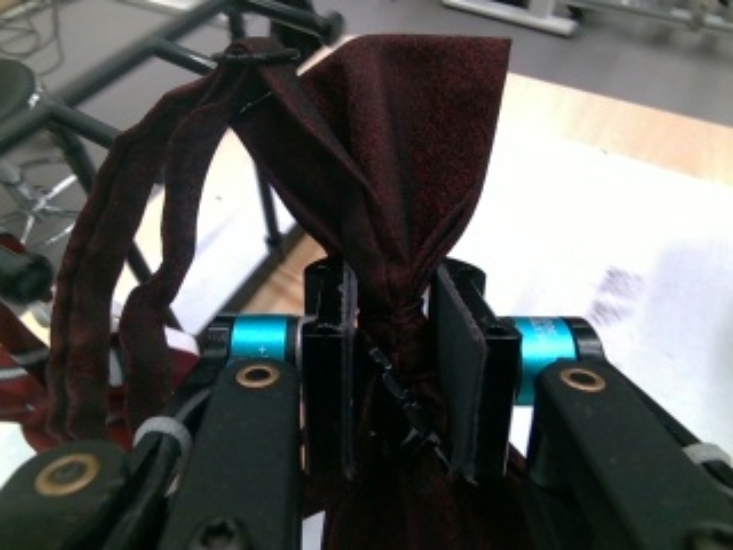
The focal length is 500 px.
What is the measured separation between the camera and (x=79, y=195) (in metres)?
1.23

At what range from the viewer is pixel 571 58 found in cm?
172.7

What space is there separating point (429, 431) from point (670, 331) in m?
0.29

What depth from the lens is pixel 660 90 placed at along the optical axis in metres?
1.60

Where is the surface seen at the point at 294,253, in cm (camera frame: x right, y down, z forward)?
(-5.1, -1.5, 34.6)

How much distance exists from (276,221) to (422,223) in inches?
9.43

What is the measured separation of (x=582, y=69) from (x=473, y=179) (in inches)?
73.30

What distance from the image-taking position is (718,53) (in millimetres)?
1720

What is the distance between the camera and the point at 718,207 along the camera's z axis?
0.38 metres

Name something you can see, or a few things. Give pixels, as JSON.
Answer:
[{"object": "dark red necktie", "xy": [395, 173]}, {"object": "red striped tie", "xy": [10, 402]}]

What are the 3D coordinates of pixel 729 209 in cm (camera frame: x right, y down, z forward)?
(26.9, -4.9, 38.0)

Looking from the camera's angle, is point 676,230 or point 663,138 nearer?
point 676,230

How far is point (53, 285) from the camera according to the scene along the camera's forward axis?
0.10m

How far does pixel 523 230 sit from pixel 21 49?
2.21 meters

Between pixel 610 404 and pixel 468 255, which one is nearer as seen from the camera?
pixel 610 404

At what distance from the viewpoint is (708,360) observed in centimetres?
30.6

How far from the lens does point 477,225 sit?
1.225 feet
